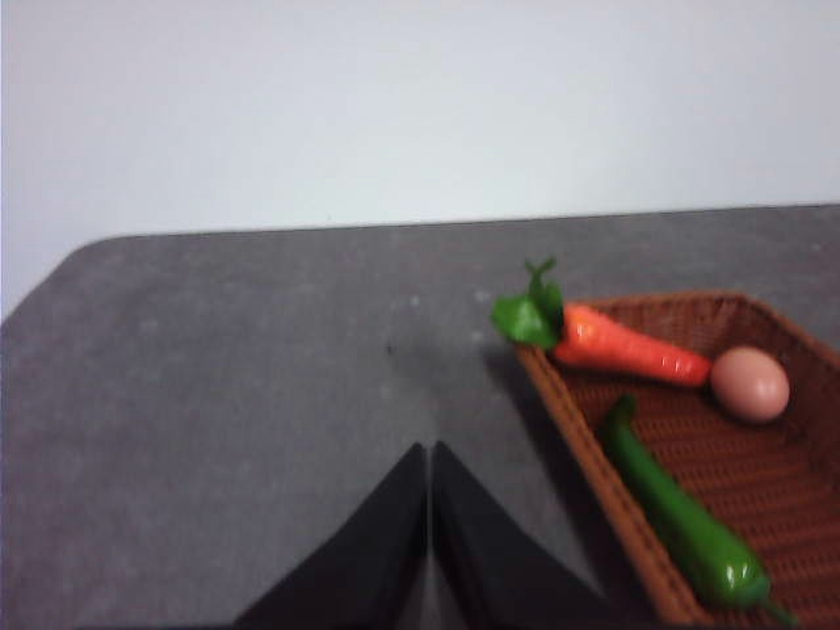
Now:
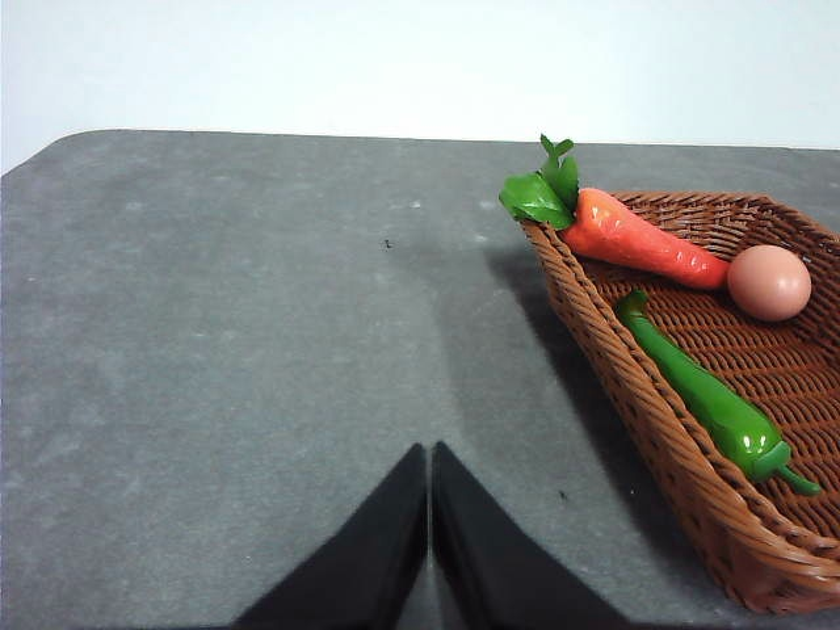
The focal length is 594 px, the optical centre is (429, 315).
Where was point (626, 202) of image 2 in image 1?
[610, 309]
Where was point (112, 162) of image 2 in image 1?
[126, 274]
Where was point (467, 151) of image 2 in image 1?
[461, 235]
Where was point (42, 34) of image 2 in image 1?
[54, 155]
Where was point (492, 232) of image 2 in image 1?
[488, 329]
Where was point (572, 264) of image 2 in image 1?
[560, 391]
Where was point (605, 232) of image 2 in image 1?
[591, 348]
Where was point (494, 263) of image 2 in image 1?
[491, 364]
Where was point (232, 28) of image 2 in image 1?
[233, 138]
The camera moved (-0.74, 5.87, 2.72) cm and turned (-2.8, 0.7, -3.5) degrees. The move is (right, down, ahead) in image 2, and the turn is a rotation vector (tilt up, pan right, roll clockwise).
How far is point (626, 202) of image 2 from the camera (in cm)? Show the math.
Same point in image 1: (610, 309)
Lens distortion: small
Without the rotation = (610, 309) rotated by (2.8, -0.7, 3.5) degrees = (603, 291)
Disparity in y = 291 - 202 = 89 px
Pixels from centre = 291 - 315 = -24 px
Depth = (focal length * move down - pixels from centre * move ahead) / disparity = (594 * 5.87 - (-24) * 2.72) / 89 = (3486.78 - (-65.28)) / 89 = 3552.06 / 89 = 39.9 cm
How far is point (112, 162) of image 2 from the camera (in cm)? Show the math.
Same point in image 1: (126, 274)
Lens distortion: small
Without the rotation = (126, 274) rotated by (2.8, -0.7, 3.5) degrees = (119, 225)
Disparity in y = 225 - 162 = 63 px
Pixels from centre = 225 - 315 = -90 px
Depth = (focal length * move down - pixels from centre * move ahead) / disparity = (594 * 5.87 - (-90) * 2.72) / 63 = (3486.78 - (-244.8)) / 63 = 3731.58 / 63 = 59.2 cm
